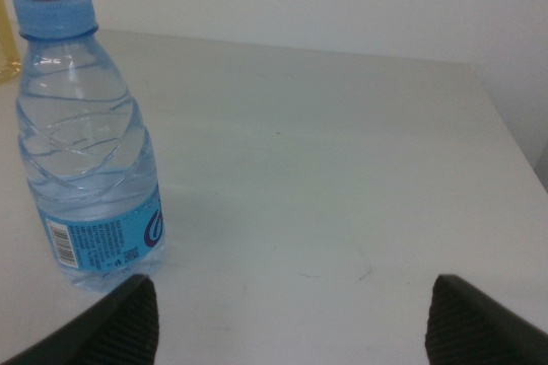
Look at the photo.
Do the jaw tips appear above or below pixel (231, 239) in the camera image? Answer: below
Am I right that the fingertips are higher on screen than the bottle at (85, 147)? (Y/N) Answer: N
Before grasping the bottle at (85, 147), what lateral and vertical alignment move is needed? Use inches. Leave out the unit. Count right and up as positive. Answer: [-3.7, 0.4]
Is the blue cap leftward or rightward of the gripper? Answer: left
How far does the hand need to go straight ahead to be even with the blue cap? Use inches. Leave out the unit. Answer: 3.8
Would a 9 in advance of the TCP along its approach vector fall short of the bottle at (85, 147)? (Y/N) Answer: N
